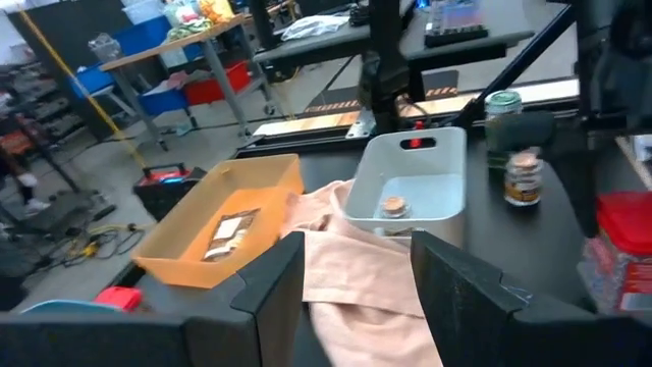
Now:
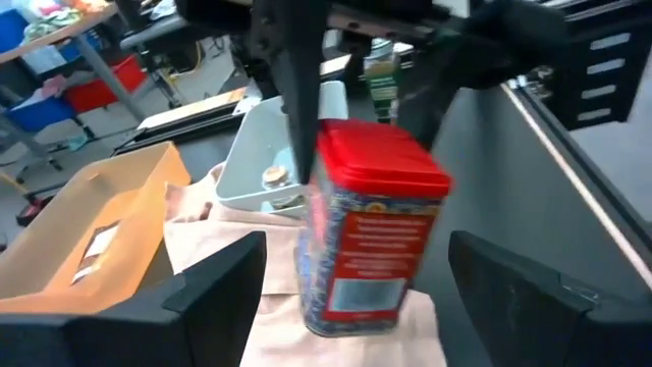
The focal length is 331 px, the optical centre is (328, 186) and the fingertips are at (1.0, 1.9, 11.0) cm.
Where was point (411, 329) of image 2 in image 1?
out of view
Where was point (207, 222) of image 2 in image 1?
[327, 234]
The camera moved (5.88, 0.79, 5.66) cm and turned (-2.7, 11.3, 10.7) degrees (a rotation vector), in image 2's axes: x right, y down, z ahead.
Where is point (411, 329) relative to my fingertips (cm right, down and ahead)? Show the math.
Match in image 1: out of view, so can't triangulate
Estimated depth ≈ 24.7 cm
Right of the camera = (x - centre x) * depth / focal length = (411 - 328) * 24.7 / 331 = 6.2 cm
Down from the camera = (y - centre y) * depth / focal length = (329 - 186) * 24.7 / 331 = 10.7 cm
From the fingertips = (right, down, depth) - fingertips = (6.2, 10.7, 24.7) - (1.0, 1.9, 11.0) = (5.2, 8.8, 13.7) cm
If I closed now, would that point be between the fingertips? no
